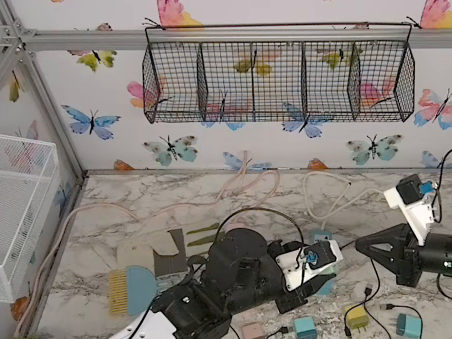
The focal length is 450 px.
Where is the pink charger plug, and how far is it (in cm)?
(253, 334), 91.5 cm
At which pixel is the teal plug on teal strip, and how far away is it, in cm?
(412, 326), 92.9 cm
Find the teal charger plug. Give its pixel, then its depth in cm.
(306, 328), 92.6 cm
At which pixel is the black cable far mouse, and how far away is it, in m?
(365, 292), 0.997 m
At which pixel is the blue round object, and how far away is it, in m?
(131, 290), 0.992 m
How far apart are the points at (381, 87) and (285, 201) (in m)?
0.367
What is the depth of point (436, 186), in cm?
59.8
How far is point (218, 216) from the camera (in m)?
1.140
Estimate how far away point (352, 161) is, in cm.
125.8
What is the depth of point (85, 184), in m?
1.226
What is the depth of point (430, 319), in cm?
95.7
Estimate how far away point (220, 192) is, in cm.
118.6
